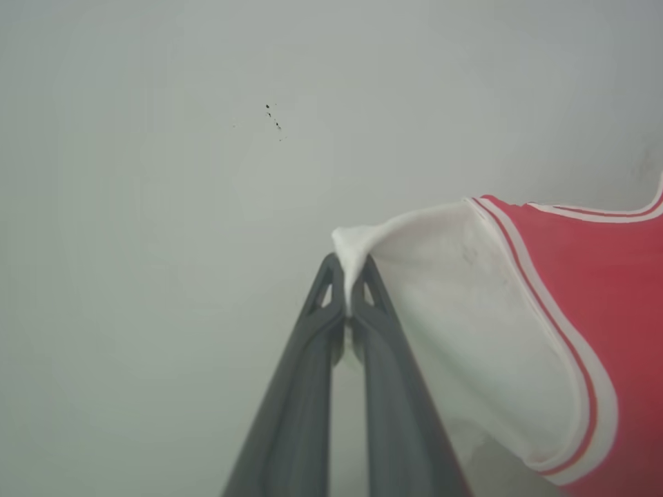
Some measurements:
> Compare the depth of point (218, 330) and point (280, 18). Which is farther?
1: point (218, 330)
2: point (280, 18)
1: point (218, 330)
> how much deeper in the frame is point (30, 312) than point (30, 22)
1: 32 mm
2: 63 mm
2: 63 mm
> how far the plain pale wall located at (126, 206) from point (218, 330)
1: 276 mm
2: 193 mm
2: 193 mm
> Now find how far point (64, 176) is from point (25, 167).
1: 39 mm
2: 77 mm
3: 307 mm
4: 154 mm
1: 39 mm
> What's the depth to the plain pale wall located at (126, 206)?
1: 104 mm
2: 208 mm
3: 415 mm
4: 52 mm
3: 415 mm
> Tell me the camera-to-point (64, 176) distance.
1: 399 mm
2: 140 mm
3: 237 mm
1: 399 mm
